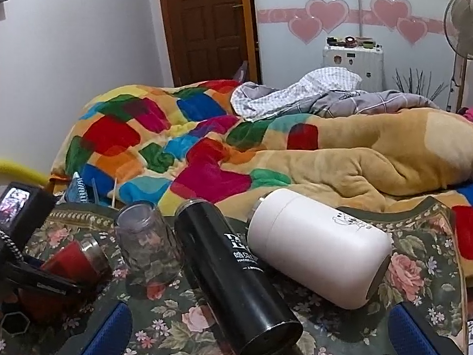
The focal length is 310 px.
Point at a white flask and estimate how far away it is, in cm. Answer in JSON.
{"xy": [321, 258], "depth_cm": 26.9}
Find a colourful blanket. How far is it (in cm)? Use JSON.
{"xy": [266, 159], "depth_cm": 71.7}
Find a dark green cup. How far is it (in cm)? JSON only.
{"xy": [17, 322], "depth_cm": 28.7}
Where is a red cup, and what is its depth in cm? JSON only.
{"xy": [73, 261], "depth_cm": 32.4}
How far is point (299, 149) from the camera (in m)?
0.759
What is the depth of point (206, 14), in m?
2.285
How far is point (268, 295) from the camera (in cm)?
25.7
